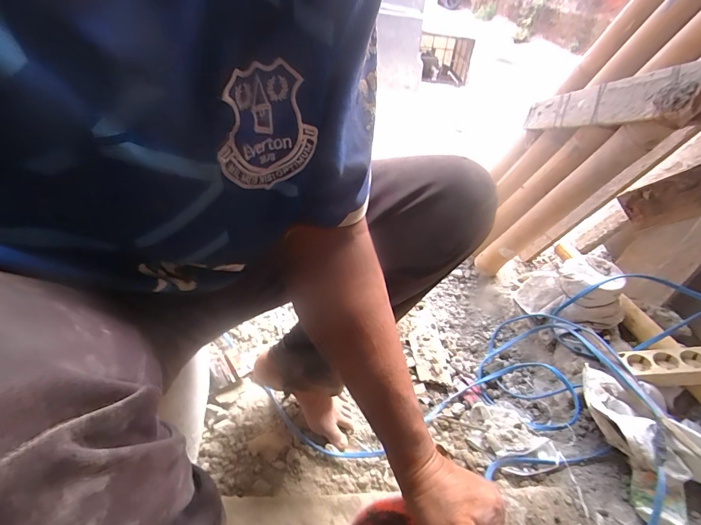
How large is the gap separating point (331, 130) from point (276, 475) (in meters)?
0.578

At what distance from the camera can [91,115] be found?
0.501 feet

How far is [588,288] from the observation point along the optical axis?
70.9 cm

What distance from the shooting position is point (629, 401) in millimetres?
558

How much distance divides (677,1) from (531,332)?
668 millimetres

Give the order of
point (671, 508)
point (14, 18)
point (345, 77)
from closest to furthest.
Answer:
point (14, 18)
point (345, 77)
point (671, 508)

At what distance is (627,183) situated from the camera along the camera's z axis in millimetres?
853

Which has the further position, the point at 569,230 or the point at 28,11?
the point at 569,230

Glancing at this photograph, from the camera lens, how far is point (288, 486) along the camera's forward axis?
1.902 feet

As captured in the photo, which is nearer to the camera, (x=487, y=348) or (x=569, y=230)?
(x=487, y=348)

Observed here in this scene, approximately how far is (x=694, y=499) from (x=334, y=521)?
1.755ft

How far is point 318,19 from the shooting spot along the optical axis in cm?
20.6

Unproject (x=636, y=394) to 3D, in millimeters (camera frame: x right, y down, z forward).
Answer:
(474, 219, 552)

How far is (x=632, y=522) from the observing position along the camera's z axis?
468 millimetres

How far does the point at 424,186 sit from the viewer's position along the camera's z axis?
1.453 feet

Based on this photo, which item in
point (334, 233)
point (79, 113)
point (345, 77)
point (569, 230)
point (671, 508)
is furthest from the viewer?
point (569, 230)

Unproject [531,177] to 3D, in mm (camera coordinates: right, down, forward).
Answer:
(443, -207, 850)

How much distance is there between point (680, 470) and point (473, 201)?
49.3cm

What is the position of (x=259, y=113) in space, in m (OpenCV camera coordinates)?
(-0.053, -0.089, 0.219)

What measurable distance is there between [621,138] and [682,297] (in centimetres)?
34.4

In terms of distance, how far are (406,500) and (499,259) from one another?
738mm

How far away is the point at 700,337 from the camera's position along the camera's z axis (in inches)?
26.39

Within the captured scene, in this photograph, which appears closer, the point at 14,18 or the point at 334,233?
the point at 14,18
